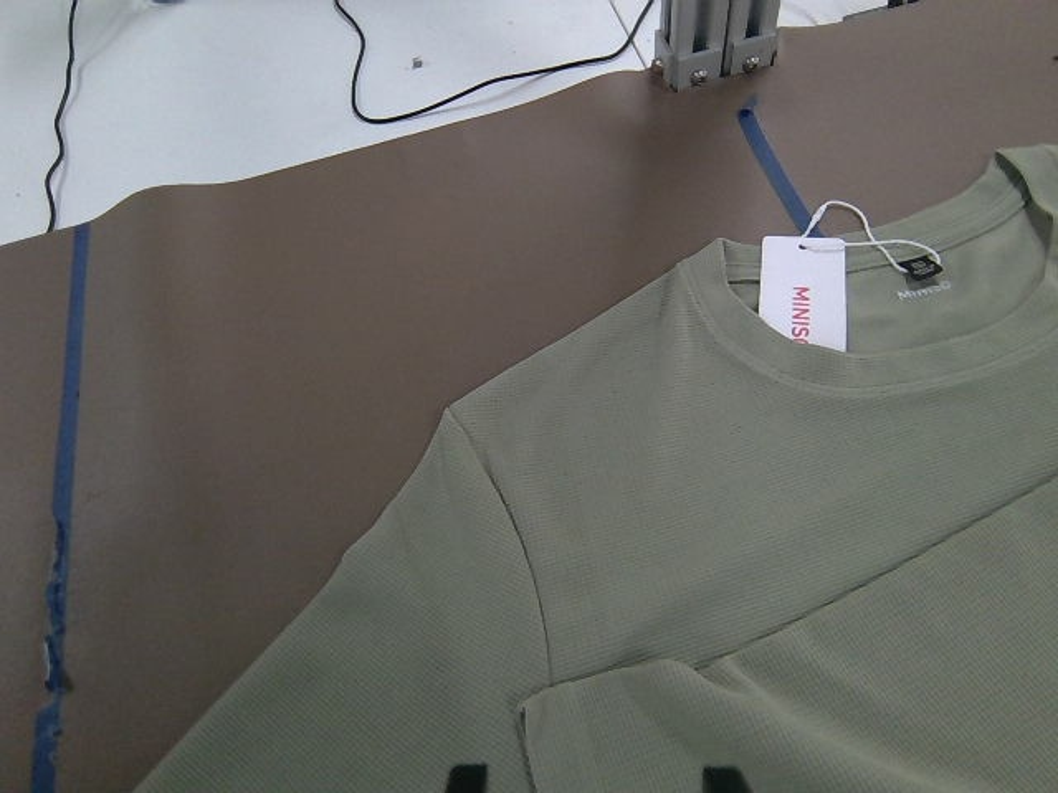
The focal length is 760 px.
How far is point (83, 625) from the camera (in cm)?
33.8
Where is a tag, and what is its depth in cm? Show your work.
Pixel: (802, 268)
Endpoints: (761, 294), (845, 294)
Size in the image = 845 - 761 = 84 px
True size ≈ 4.1 cm
Depth = focal length · true size / size in the image = 760 · 4.1 / 84 = 37.1 cm
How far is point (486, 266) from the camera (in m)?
0.41
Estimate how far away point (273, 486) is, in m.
0.36
